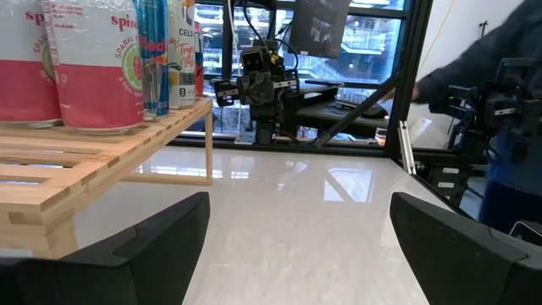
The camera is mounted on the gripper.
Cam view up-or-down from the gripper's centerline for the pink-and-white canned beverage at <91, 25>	up
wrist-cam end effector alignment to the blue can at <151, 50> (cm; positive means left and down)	(+14, -6)
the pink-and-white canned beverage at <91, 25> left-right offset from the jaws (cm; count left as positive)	+15
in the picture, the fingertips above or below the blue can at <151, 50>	below
